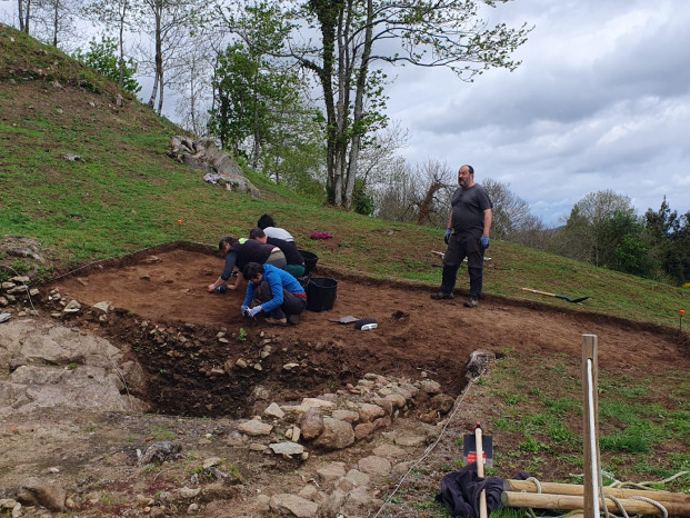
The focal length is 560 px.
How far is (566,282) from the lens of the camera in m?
12.3

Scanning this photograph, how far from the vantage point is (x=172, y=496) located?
3702 mm

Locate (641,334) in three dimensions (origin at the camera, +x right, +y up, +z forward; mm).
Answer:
(4513, -1122, 8785)

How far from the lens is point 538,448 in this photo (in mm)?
4491

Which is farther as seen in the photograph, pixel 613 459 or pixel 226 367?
pixel 226 367

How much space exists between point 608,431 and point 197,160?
15910mm

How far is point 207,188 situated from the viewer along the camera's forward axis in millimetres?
16059

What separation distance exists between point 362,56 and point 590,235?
18.4m

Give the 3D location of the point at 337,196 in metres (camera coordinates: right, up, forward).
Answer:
(-0.30, 2.42, 21.39)

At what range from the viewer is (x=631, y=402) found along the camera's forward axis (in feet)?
18.5

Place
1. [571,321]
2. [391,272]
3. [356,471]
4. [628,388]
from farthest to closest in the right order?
[391,272] > [571,321] > [628,388] > [356,471]

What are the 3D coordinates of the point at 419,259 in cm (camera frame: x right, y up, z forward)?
(160, 1, 1224)

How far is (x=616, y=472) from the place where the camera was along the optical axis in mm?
4109

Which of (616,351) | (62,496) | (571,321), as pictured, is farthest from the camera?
(571,321)

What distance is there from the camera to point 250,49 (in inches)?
811

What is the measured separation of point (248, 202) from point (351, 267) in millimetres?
5561

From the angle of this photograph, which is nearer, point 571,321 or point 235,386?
point 235,386

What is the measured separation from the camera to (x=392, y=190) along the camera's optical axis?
1507 inches

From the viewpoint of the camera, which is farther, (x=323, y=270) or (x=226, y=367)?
(x=323, y=270)

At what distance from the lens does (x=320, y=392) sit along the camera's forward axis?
5984mm

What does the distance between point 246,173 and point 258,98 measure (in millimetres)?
6998

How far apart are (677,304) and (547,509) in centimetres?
1048

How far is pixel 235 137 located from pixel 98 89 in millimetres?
11605
